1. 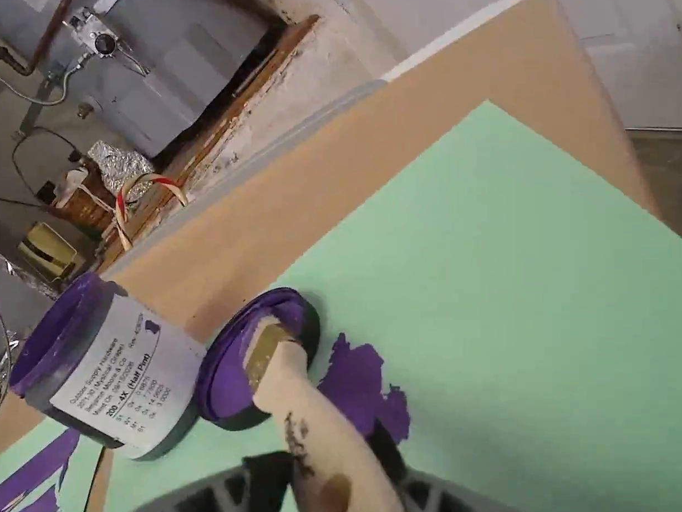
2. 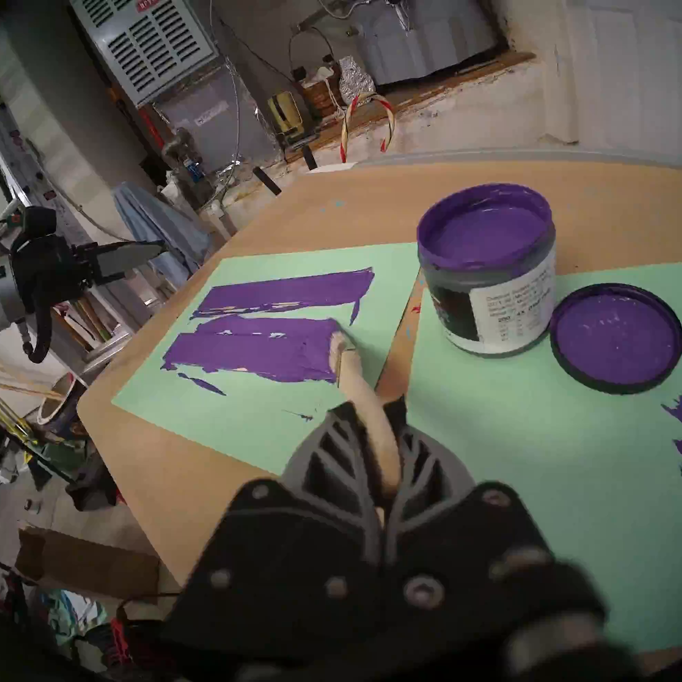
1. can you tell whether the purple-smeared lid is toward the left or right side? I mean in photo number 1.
left
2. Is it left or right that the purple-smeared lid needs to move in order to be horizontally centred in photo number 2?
left
